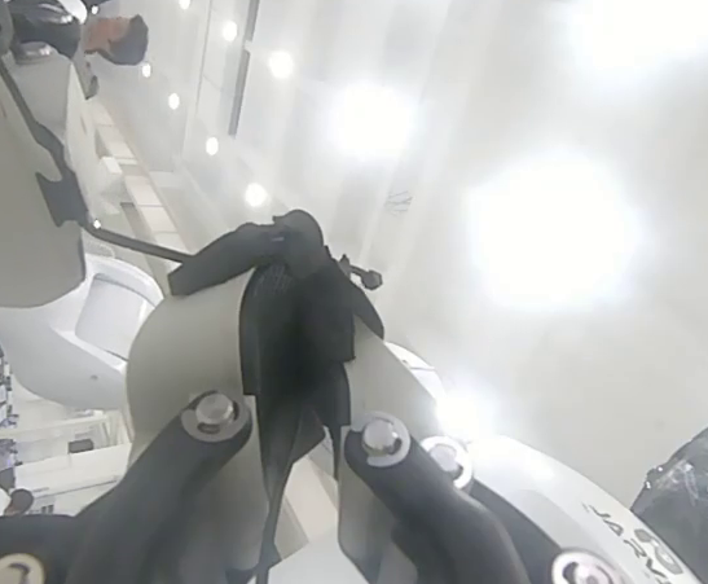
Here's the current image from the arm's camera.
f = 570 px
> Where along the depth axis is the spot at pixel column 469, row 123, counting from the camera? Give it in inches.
179.7 in
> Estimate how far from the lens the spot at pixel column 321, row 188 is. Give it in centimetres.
551.1 cm
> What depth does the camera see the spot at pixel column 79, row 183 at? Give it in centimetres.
10.0 cm
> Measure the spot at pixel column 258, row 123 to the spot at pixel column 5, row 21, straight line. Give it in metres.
6.233 m
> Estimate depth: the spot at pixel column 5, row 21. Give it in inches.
4.9 in
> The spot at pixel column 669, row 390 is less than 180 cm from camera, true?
no
